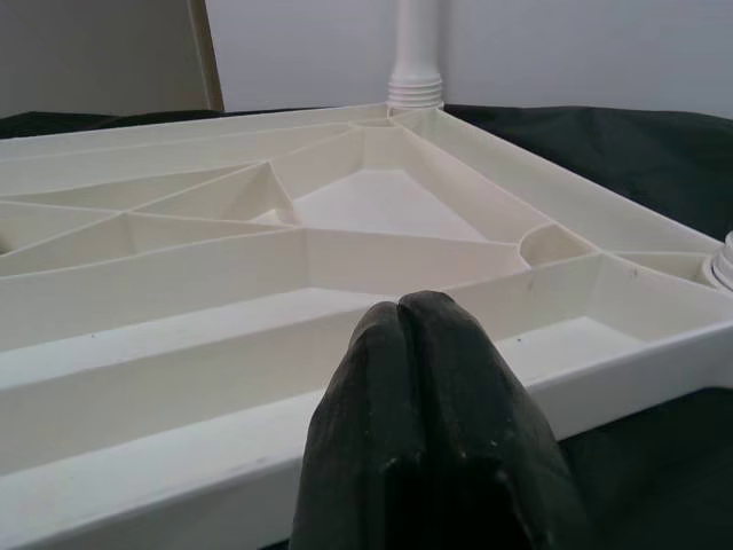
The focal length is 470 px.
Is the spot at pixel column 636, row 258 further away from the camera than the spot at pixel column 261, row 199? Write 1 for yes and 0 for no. 0
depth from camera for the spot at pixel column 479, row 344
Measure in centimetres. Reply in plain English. From where the picture was taken, the spot at pixel column 479, row 344 is about 7.3 cm away.
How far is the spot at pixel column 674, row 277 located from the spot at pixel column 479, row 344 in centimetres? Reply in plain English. Taking depth into account, the spot at pixel column 674, row 277 and the spot at pixel column 479, row 344 are 14.3 cm apart.
